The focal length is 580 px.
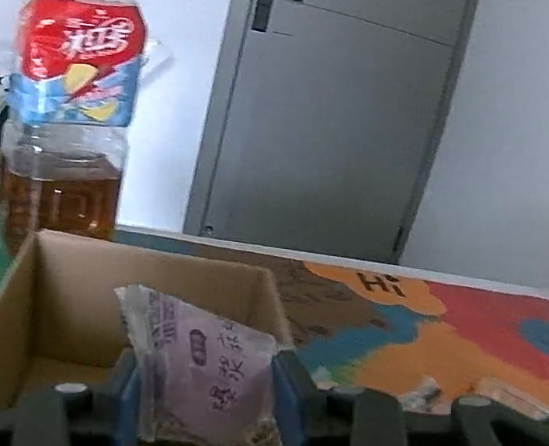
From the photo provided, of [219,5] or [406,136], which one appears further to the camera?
[406,136]

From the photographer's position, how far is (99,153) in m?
0.48

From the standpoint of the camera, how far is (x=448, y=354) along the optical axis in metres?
0.55

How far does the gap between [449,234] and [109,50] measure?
1.75 meters

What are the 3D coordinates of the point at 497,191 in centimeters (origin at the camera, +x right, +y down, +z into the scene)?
(71.3, -10.1, 174.7)

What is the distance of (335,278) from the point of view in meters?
0.64

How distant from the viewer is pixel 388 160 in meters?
2.21

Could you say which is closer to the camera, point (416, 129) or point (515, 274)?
point (515, 274)

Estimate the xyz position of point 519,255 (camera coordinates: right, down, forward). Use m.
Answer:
(0.724, 0.094, 1.598)

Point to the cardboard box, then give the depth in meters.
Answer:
[71,321], 0.368 meters

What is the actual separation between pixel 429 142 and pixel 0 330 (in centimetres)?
208.4

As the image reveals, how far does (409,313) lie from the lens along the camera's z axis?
0.60 m

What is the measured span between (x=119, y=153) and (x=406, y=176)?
1865 millimetres

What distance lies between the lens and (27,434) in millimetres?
80

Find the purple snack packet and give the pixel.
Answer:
(199, 369)

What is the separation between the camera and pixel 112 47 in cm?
44.6

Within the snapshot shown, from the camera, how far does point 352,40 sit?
2.00m

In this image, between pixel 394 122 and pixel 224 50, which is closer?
pixel 224 50

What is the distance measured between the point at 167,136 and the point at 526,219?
4.072 ft

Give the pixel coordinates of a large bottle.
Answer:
(71,128)
